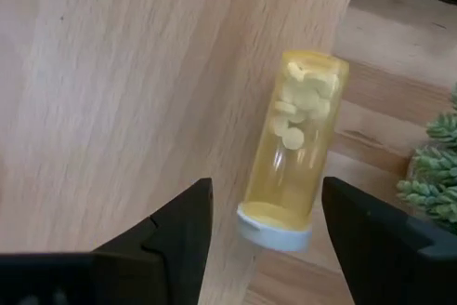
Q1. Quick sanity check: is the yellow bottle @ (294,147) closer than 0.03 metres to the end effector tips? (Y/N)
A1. Y

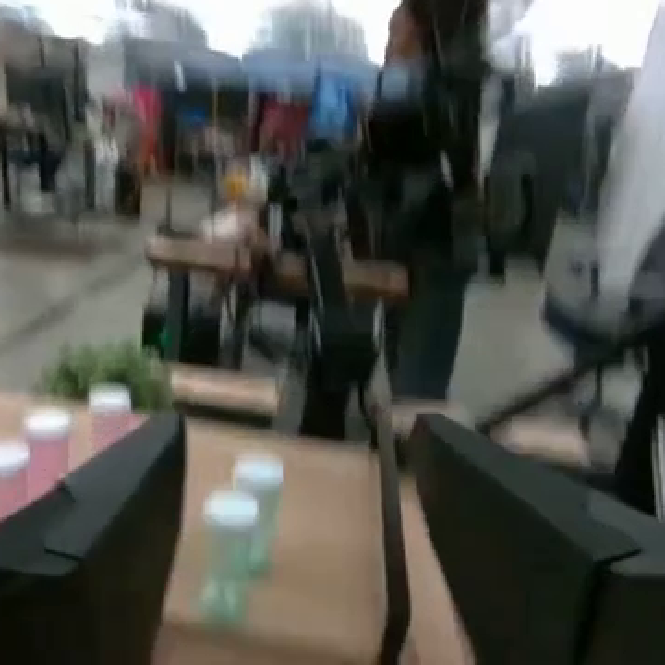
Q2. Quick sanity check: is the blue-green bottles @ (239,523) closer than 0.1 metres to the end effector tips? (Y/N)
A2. N

